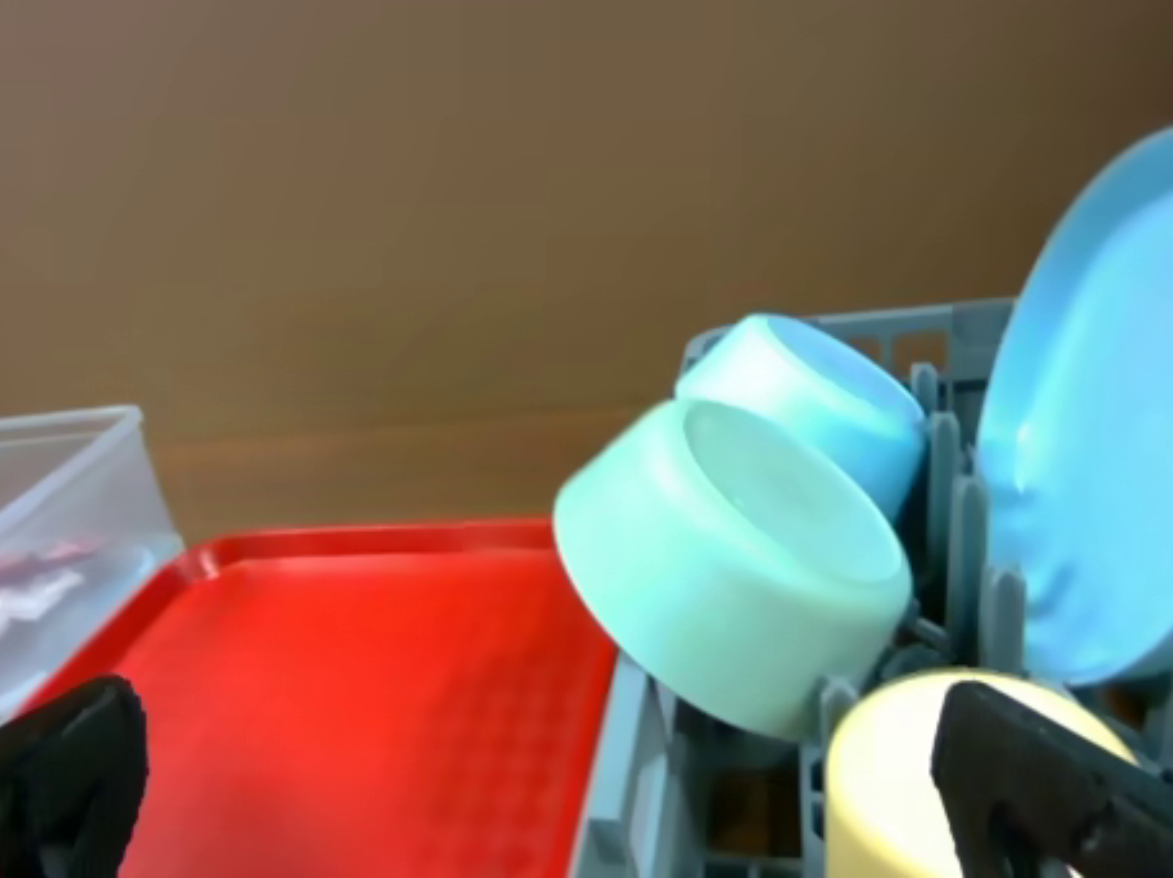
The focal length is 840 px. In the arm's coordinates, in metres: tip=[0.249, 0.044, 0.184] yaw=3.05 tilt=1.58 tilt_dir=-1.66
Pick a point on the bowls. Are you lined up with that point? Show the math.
Bowls: pixel (750, 571)
Spot straight below the gripper: below the image
Offset right in the image ≈ 0.044 m
Offset up in the image ≈ 0.114 m
Image right, in the arm's axes = (cos(yaw), sin(yaw)) = (cos(3.05), sin(3.05)) = (-0.996, 0.091)
Image up, in the arm's axes = (-sin(yaw), cos(yaw)) = (-0.091, -0.996)
Move = offset right × image right + offset up × image up = 0.044 × (-0.996, 0.091) + 0.114 × (-0.091, -0.996) = (-0.054, -0.110) m
Target = tip + move = (0.249, 0.044) + (-0.054, -0.110) = (0.195, -0.066) m
Distance to move = √((-0.054)² + (-0.110)²) = 0.123 m
Lined up (within 0.02 m)? 0.123 ≥ 0.02, so no
